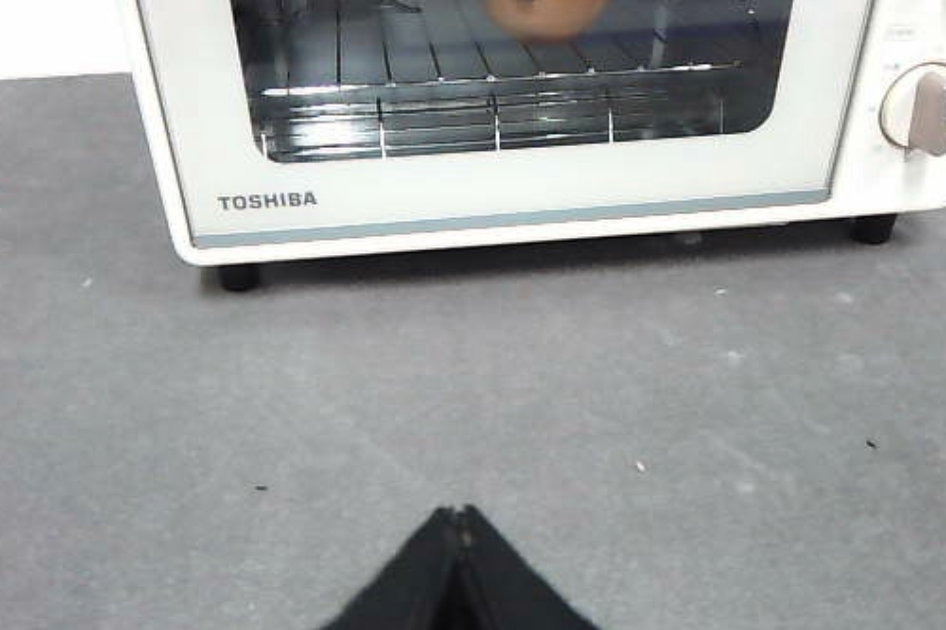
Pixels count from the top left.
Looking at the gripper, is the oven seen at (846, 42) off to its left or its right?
right
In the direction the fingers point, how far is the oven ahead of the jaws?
27.8cm
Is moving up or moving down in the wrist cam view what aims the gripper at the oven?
up
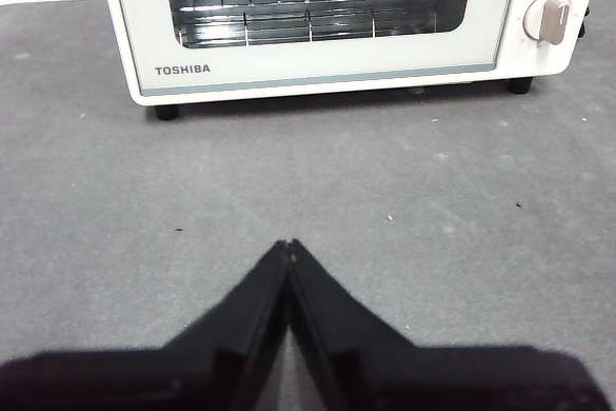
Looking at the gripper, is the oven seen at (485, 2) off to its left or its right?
right
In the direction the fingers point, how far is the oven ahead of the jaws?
28.1cm
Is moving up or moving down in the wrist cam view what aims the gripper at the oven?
up
